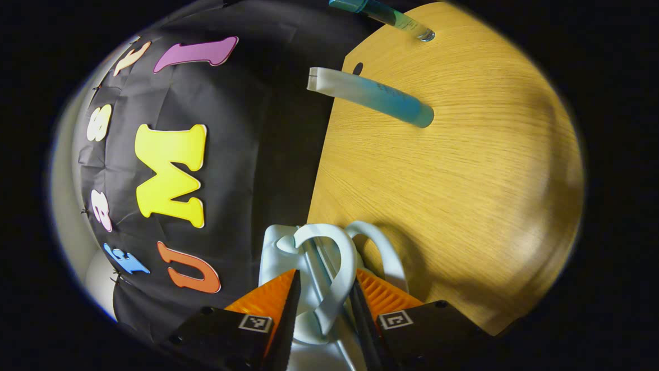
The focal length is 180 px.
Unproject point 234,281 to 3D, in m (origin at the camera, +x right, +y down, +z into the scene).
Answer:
(-0.377, 0.429, 0.537)

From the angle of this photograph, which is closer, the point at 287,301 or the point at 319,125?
the point at 287,301

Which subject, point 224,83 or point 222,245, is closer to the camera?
point 224,83

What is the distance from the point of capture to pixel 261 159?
446 mm

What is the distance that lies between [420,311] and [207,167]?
0.54m

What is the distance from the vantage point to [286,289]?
3.76 inches

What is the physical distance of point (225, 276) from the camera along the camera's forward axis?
1.716 feet

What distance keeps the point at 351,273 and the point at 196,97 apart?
576mm

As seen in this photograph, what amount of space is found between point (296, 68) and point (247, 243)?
624 millimetres

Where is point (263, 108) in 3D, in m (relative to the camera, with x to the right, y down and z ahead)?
(-0.171, -0.233, 0.409)

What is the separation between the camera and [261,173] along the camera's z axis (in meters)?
0.46

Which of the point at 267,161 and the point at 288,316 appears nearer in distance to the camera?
the point at 288,316

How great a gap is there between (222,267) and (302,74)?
2.554ft

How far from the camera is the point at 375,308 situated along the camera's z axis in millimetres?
72

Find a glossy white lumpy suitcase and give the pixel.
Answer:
[326, 360]

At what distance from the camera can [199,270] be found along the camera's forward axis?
496 millimetres

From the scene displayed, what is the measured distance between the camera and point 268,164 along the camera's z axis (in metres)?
0.46

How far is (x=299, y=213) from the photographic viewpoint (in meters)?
0.53
